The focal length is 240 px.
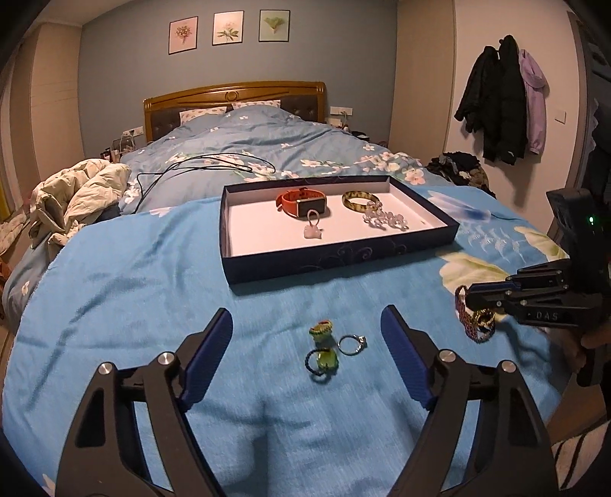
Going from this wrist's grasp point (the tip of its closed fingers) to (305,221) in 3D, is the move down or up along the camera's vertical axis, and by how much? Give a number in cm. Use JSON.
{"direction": "up", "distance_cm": 7.0}

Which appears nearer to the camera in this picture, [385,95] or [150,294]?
[150,294]

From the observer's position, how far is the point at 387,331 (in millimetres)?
103

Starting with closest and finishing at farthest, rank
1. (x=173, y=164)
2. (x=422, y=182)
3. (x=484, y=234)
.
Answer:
(x=484, y=234) < (x=173, y=164) < (x=422, y=182)

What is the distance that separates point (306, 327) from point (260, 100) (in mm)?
2282

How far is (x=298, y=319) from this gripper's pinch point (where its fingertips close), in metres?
0.061

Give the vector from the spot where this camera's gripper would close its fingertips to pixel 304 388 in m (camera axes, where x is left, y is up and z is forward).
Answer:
(0.001, -0.059, 0.006)

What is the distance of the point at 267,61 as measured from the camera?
172.7cm

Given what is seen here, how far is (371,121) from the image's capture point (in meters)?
2.348

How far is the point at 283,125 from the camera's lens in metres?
1.532

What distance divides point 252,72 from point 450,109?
1853 millimetres

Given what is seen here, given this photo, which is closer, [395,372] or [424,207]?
[395,372]

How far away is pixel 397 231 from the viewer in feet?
1.004

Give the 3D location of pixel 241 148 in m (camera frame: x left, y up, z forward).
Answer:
(0.293, 0.444, 0.965)

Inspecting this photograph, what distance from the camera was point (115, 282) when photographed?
19.2 cm

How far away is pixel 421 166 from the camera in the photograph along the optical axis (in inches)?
33.89

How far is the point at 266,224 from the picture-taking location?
30.7cm

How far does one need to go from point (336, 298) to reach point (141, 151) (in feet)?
5.705

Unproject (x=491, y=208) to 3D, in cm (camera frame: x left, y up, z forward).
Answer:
(-41.6, 8.6, 40.2)

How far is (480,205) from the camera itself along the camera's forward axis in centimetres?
41.0

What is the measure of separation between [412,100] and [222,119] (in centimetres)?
186.9

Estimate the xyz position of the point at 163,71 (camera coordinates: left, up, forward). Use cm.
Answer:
(139.8, 171.2, 147.1)

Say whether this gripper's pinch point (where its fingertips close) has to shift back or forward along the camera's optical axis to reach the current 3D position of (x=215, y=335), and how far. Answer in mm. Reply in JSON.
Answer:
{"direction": "back", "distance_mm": 41}

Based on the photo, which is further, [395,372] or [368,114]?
[368,114]

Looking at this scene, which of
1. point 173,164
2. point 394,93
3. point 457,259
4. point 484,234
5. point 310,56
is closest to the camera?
point 457,259

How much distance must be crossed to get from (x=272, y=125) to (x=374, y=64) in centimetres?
155.4

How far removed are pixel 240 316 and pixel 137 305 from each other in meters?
0.106
